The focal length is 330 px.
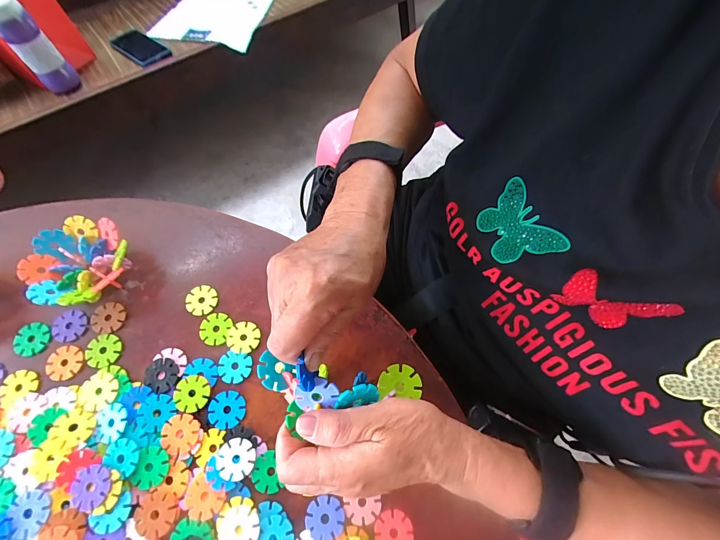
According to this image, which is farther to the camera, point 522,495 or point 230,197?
point 230,197

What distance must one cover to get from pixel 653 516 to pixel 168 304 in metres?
0.416

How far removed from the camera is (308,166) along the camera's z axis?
1063 millimetres

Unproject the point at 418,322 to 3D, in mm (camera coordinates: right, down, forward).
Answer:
(66, 59, 368)

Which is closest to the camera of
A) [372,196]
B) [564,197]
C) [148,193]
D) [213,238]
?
[564,197]

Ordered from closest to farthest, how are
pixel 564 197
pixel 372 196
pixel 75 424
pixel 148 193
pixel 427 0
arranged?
1. pixel 564 197
2. pixel 372 196
3. pixel 75 424
4. pixel 148 193
5. pixel 427 0

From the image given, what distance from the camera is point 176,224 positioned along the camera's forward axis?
37.2 cm

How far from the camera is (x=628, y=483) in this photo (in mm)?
215

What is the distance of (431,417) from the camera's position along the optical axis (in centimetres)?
20.9

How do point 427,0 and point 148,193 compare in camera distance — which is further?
point 427,0

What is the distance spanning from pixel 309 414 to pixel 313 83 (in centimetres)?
108.5

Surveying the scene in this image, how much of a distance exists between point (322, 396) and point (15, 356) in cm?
31.7

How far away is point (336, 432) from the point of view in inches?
7.83

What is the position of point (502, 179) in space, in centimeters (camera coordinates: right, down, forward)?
(9.7, -6.2, 22.1)

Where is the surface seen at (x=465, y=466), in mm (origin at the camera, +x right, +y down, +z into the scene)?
(67, 124, 206)

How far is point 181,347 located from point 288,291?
0.193 m

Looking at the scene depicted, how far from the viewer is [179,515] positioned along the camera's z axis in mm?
268

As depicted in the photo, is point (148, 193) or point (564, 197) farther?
point (148, 193)

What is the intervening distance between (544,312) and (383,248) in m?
0.127

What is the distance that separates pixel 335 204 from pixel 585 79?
16.8 cm

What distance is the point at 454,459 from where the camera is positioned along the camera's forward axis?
0.671 ft

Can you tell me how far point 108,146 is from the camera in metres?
0.786

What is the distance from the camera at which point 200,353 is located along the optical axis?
1.042 feet
